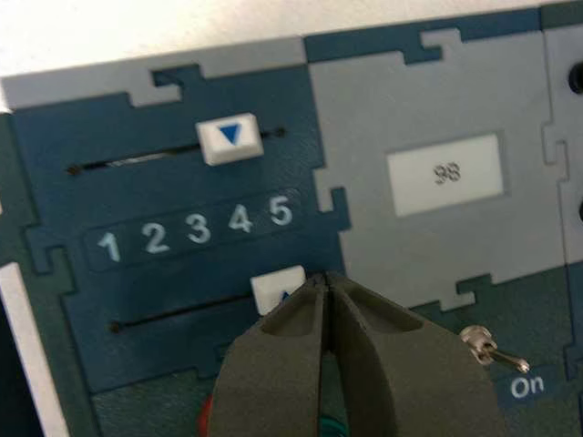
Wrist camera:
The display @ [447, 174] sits 0.154 m from the camera.
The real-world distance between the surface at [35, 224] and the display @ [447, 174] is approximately 0.147 m.
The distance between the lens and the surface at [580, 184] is 0.164 m.
